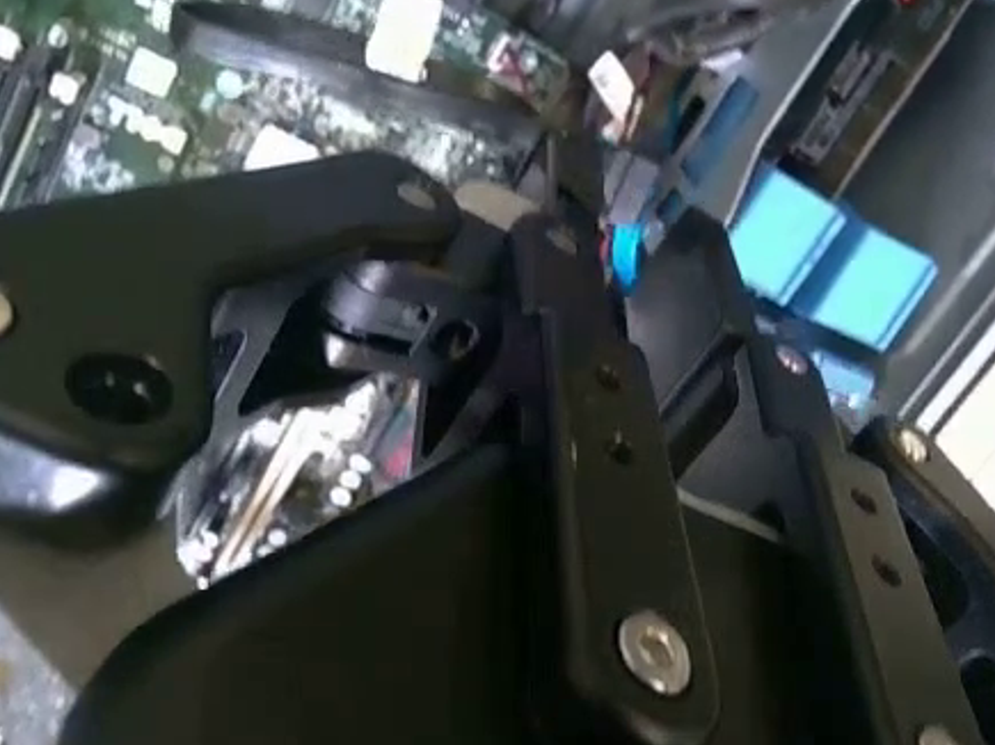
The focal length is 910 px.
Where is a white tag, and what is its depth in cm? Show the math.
Position in the image: (408, 14)
Edges: (375, 23), (434, 42)
Size in pixels = √((434 − 375)² + (42 − 23)²) = 62 px
True size ≈ 1.4 cm
Distance = focal length × true size / size in pixels = 910 × 1.4 / 62 = 20.5 cm
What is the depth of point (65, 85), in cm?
28.0
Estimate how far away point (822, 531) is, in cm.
8.5
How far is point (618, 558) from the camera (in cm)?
7.0
